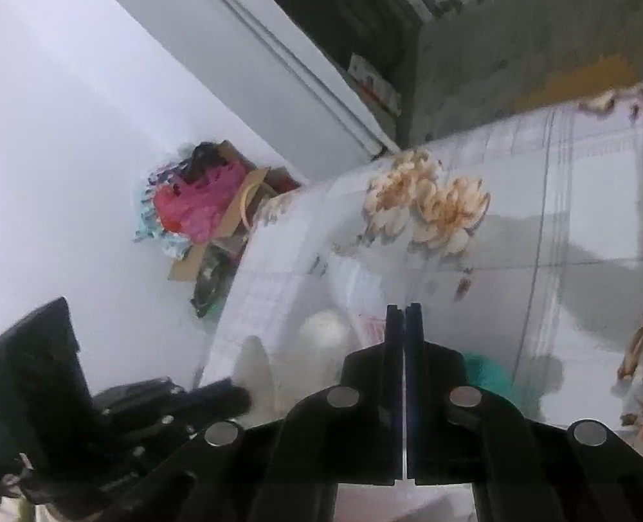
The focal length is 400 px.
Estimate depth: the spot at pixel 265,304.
46.0 centimeters

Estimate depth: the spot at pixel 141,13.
98.3 centimeters

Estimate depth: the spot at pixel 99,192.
143.2 centimeters

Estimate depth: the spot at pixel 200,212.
136.0 centimeters

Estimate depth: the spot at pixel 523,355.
20.0 centimeters

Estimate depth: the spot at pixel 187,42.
109.6 centimeters

